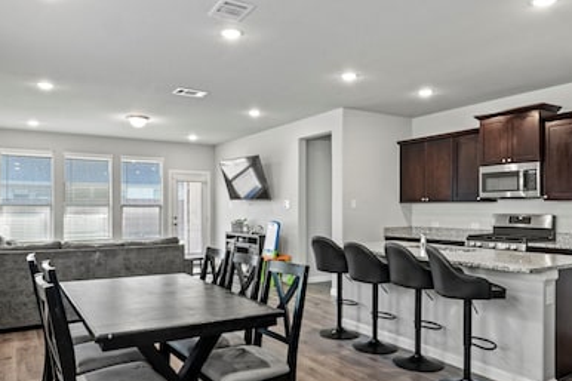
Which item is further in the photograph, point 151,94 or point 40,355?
point 151,94

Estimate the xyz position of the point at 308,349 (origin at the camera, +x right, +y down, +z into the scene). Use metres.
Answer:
(0.20, 1.38, 4.01)

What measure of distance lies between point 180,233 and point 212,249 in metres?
6.21

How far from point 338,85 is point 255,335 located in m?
3.28

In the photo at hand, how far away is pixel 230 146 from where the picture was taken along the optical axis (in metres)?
9.46

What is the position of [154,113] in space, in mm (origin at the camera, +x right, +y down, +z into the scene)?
(-1888, -1099, 6757)

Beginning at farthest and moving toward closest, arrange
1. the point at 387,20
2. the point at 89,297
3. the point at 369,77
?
the point at 369,77 → the point at 387,20 → the point at 89,297

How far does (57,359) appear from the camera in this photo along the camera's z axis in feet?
6.48

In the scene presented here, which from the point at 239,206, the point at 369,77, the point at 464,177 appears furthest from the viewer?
the point at 239,206

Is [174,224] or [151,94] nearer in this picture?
[151,94]

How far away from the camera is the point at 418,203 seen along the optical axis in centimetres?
695

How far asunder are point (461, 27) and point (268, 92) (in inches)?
98.5

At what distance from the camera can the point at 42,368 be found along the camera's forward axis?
3567 mm

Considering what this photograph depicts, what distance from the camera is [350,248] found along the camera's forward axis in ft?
13.1

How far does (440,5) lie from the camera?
3232 mm

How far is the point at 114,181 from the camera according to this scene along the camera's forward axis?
354 inches

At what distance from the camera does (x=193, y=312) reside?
7.47ft

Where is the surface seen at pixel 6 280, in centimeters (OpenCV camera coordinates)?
(-272, 89, 450)

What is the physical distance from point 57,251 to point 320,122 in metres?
3.87

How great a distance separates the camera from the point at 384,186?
678 centimetres

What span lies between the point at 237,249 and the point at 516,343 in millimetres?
2031

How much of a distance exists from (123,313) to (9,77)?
3.87 metres

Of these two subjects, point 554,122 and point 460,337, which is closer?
point 460,337
